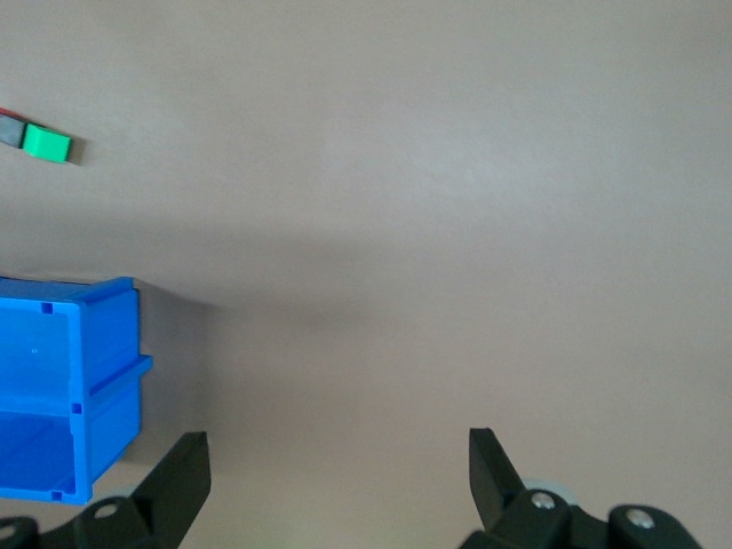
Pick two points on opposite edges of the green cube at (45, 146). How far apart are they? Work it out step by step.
True size ≈ 3.5 cm
Edge pixels: (43, 157), (50, 131)
Size in pixels = √((50 − 43)² + (157 − 131)²) = 27 px
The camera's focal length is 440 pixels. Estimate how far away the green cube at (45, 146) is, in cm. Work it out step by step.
Depth = focal length × true size ÷ size in pixels = 440 × 3.5 ÷ 27 = 57.0 cm
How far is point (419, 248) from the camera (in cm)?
59.1
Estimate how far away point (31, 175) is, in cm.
60.7
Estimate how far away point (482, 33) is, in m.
0.536
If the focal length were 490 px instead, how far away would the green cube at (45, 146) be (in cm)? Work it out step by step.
Depth = focal length × true size ÷ size in pixels = 490 × 3.5 ÷ 27 = 63.5 cm
